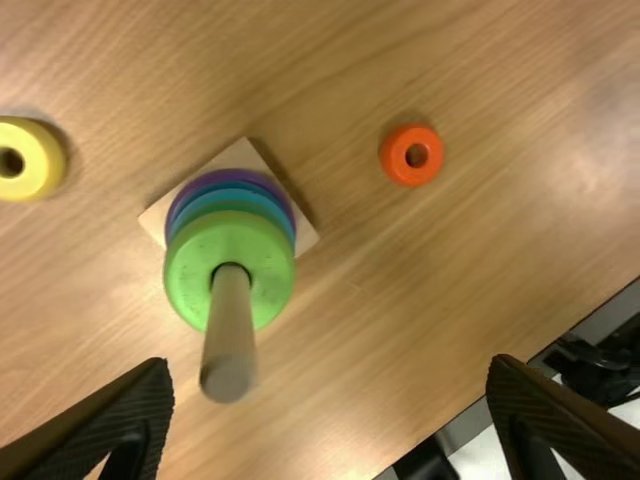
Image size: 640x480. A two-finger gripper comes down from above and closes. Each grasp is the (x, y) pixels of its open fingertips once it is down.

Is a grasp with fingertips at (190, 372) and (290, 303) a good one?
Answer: Yes

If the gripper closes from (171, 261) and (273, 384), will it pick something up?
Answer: Yes

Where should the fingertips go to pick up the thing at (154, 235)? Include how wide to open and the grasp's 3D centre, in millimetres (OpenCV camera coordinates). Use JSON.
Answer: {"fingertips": [[170, 330], [287, 328]], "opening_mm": 36, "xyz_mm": [-29, 29, 123]}

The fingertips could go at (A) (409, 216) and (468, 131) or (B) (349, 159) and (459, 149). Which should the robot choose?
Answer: B

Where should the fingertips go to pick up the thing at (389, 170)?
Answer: [[398, 198], [413, 110]]

